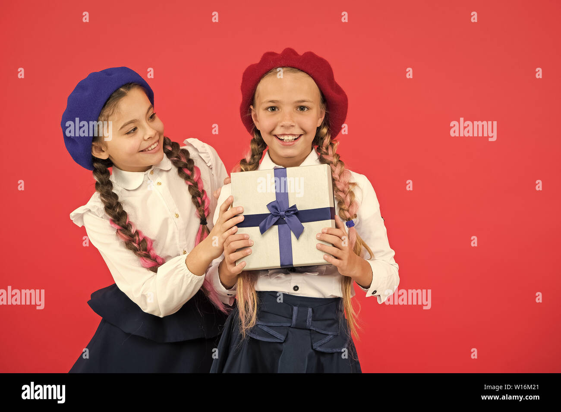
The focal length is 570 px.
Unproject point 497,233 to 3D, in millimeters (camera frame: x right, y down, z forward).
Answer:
(1385, 176, 3613)

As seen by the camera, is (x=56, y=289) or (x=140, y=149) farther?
(x=56, y=289)

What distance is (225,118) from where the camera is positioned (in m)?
3.57

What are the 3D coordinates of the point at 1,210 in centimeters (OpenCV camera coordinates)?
(-183, 3, 371)

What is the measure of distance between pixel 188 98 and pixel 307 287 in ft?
6.21

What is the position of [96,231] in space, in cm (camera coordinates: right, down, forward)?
(-73, 10, 225)

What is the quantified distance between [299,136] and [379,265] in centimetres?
58

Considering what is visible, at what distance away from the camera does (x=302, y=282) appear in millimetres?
2117

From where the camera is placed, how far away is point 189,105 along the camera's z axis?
3584mm

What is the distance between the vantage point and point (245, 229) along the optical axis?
203 cm

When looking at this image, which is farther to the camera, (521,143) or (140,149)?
(521,143)

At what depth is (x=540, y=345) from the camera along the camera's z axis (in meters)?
3.73

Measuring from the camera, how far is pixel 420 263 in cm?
362

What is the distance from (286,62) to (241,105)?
28cm

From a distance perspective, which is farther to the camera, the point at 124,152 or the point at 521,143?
the point at 521,143

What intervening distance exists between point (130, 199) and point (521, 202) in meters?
2.50

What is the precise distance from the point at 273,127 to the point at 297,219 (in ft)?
1.32

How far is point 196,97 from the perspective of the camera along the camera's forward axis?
3582 millimetres

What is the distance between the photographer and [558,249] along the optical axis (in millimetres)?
3629

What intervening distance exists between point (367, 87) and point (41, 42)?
6.82ft

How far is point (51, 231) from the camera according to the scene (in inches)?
146
